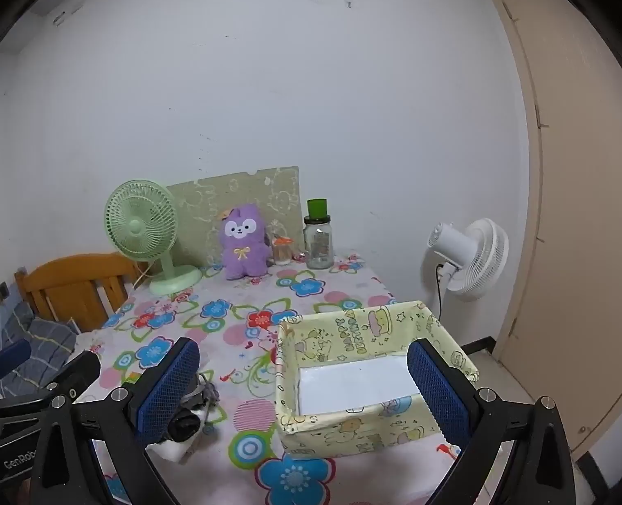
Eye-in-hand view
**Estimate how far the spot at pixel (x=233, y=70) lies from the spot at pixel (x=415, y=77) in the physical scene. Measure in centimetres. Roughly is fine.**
61cm

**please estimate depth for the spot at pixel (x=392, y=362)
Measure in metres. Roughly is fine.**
0.33m

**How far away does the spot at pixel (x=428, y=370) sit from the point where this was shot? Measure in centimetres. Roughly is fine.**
8cm

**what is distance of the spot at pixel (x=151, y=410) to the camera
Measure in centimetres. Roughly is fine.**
6cm

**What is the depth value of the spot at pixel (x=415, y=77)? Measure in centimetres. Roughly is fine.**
67cm

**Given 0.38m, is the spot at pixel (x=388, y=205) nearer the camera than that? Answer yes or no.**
no

